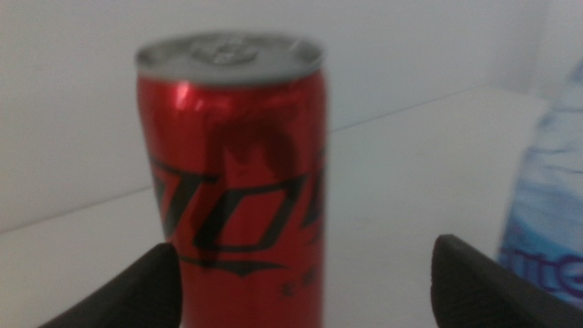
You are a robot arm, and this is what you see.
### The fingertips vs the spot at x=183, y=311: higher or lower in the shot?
higher

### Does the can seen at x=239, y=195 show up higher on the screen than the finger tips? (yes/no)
yes

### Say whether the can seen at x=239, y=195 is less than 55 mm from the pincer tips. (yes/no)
no

